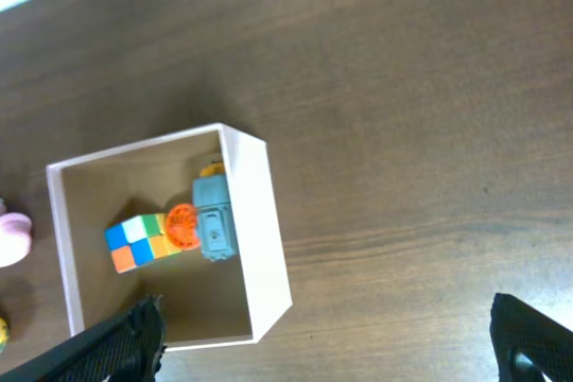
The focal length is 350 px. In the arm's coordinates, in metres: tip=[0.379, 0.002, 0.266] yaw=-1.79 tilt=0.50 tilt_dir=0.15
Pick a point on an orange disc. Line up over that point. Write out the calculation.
Orange disc: pixel (180, 218)
Where the gripper would land: (371, 232)
Gap right in the picture ≈ -0.206 m
Gap up in the picture ≈ 0.014 m
Picture right, in the arm's axes = (cos(yaw), sin(yaw)) = (cos(-1.79), sin(-1.79)) = (-0.217, -0.976)
Picture up, in the arm's axes = (-sin(yaw), cos(yaw)) = (0.976, -0.217)
Move = gap right × picture right + gap up × picture up = -0.206 × (-0.217, -0.976) + 0.014 × (0.976, -0.217) = (0.058, 0.198) m
Target = tip + move = (0.379, 0.002) + (0.058, 0.198) = (0.437, 0.200) m
Length of the move = √(0.058² + 0.198²) = 0.206 m
Already lined up (within 0.02 m)? 0.206 ≥ 0.02, so no
